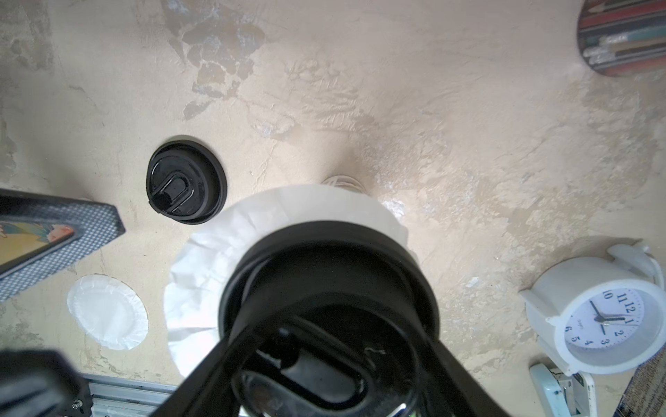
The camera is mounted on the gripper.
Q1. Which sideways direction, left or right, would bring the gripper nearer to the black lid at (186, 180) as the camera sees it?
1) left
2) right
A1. 1) left

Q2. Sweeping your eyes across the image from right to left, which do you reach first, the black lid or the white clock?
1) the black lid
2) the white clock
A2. 2) the white clock

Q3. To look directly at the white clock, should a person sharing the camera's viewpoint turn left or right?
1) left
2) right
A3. 2) right

